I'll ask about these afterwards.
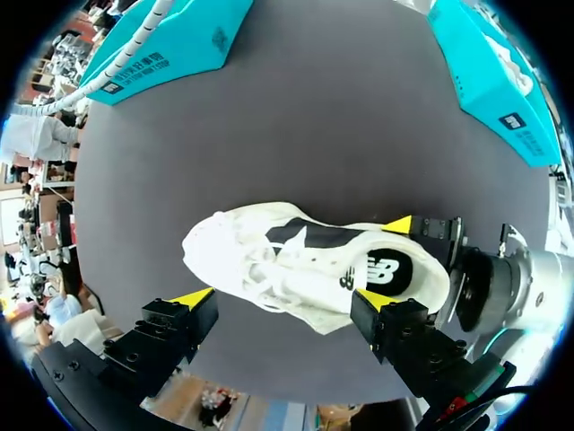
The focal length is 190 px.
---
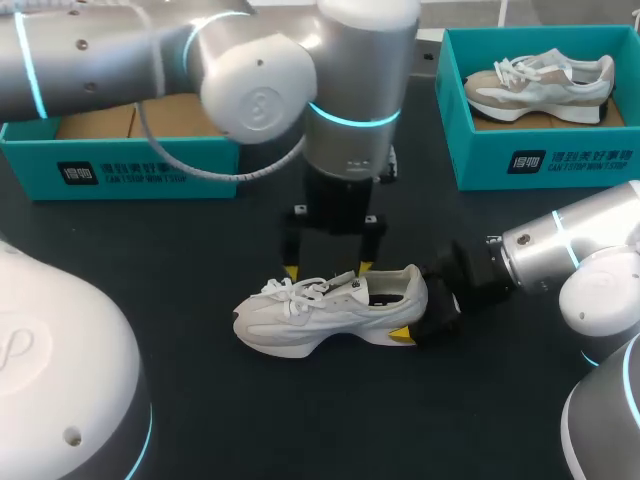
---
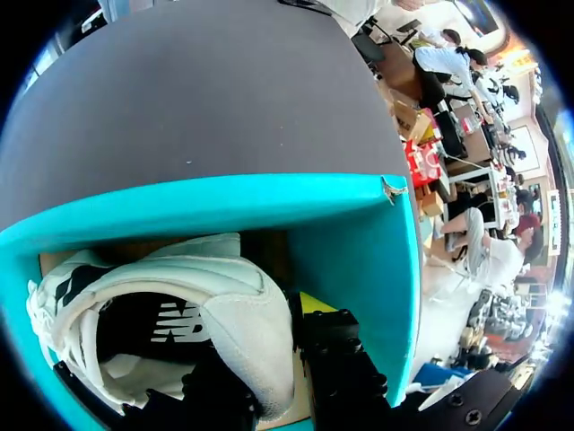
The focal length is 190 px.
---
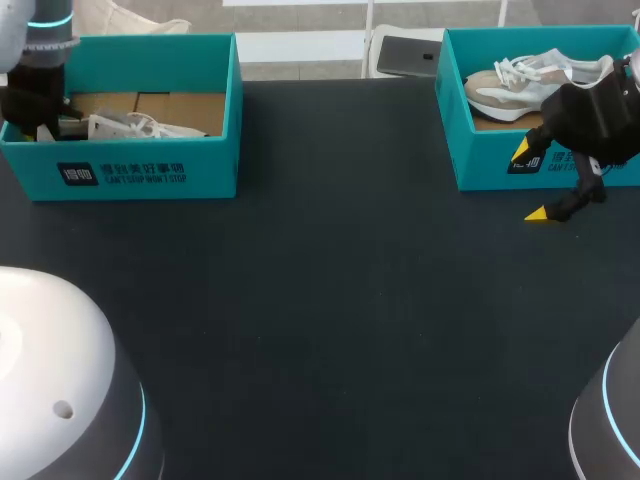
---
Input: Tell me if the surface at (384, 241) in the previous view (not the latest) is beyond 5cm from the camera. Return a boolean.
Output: true
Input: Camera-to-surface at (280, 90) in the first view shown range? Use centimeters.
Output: 21.8
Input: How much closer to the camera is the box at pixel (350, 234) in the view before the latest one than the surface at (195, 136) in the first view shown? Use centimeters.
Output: 15.5
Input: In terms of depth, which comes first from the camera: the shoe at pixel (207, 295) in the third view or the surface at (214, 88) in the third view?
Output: shoe at pixel (207, 295) in the third view
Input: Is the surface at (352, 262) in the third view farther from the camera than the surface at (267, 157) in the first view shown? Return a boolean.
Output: false
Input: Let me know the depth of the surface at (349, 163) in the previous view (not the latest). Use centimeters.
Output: 22.3
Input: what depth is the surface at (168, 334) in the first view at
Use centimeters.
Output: 5.5
